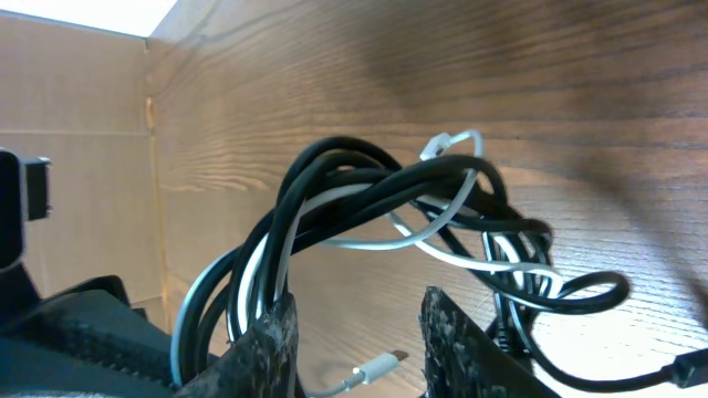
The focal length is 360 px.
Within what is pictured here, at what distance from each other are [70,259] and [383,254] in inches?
29.01

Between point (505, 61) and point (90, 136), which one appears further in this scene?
point (90, 136)

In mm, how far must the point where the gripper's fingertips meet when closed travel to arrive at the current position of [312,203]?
35

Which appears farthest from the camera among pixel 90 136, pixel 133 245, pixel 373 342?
pixel 133 245

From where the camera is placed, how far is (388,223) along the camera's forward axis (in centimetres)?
31.3

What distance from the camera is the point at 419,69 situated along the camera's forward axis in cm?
27.7

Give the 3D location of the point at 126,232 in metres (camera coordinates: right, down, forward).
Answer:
(-0.501, 0.079, 0.798)

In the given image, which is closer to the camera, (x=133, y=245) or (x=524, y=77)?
(x=524, y=77)

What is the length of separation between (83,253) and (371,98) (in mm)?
749

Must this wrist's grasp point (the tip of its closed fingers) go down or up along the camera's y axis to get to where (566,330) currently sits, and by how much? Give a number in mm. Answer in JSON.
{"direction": "down", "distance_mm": 45}

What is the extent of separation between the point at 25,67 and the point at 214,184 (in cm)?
45.8

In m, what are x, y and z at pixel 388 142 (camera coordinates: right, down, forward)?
(0.032, -0.047, 0.305)

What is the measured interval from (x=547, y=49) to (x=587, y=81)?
0.031m

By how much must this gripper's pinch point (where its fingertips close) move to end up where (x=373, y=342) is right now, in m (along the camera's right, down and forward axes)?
(0.022, 0.103, 0.247)

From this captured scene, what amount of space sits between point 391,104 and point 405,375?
236mm

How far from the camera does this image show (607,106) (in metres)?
0.190

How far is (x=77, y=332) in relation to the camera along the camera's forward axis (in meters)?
0.112

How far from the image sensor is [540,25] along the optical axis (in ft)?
0.692

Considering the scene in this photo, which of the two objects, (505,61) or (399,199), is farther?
(505,61)

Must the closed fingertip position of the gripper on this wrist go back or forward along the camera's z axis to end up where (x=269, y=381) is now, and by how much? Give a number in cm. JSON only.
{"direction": "back", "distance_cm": 1.8}

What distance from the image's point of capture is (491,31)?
0.233 m

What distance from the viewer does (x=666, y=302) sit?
179 mm

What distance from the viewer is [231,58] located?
1.655ft

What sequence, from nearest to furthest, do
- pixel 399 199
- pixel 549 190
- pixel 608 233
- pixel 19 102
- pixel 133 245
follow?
pixel 399 199 → pixel 608 233 → pixel 549 190 → pixel 19 102 → pixel 133 245

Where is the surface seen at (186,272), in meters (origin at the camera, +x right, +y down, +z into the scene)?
(-0.335, 0.154, 0.730)

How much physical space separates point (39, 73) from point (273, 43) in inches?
22.68

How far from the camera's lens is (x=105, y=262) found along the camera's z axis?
774 mm
